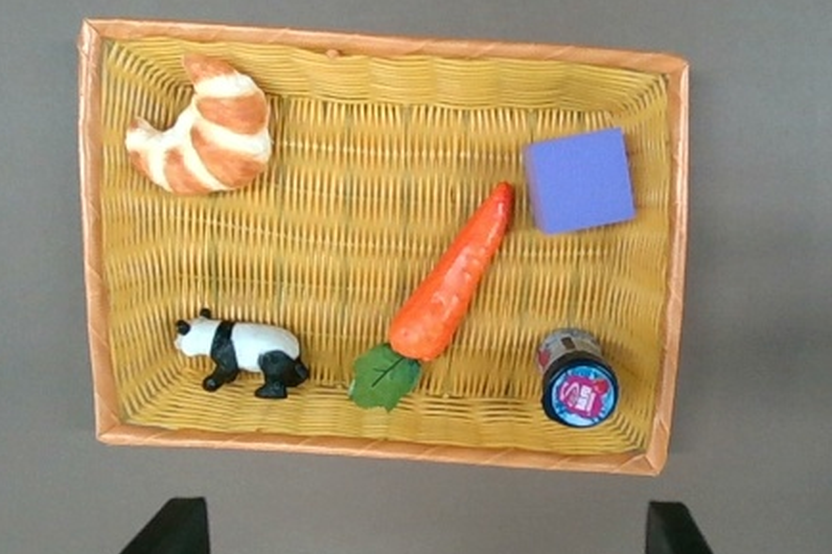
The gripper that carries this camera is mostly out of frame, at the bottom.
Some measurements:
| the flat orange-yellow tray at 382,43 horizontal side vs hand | left |
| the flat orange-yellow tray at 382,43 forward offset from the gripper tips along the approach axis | 32.9 cm |
